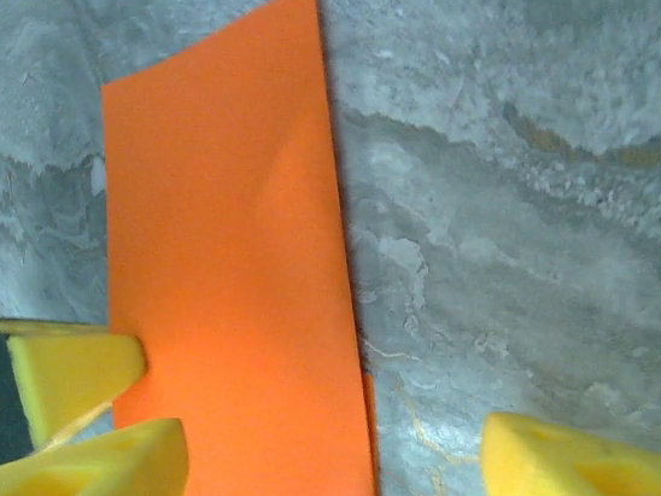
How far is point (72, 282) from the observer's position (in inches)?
10.00

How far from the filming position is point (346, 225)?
0.125 metres

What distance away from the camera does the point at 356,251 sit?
12.4cm

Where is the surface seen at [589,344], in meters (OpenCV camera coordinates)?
(0.049, 0.018, 0.089)

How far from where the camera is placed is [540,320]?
0.310 ft

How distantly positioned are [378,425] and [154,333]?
0.289 ft

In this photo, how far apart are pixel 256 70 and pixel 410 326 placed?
0.278ft

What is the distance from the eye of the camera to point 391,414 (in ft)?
0.399

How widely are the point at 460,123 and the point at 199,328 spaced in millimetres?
108

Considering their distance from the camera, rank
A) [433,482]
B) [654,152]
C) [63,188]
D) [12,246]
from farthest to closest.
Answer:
1. [12,246]
2. [63,188]
3. [433,482]
4. [654,152]

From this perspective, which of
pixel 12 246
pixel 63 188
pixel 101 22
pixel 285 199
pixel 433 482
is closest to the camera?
pixel 433 482

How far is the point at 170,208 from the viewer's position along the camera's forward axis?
0.165 m

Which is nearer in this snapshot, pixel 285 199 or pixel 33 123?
pixel 285 199

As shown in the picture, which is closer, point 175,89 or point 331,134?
point 331,134

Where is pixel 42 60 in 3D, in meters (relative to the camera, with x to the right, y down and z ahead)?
(-0.151, -0.098, 0.248)

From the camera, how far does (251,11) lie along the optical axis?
14.0 centimetres

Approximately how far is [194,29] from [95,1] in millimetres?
77

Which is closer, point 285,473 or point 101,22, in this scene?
point 285,473

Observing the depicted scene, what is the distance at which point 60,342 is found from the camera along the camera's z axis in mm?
148

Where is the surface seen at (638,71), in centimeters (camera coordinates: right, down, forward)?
(5.2, -3.0, 8.0)

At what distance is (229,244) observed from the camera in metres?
0.151

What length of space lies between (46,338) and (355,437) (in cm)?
10.0

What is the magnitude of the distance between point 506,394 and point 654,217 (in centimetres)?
4.6
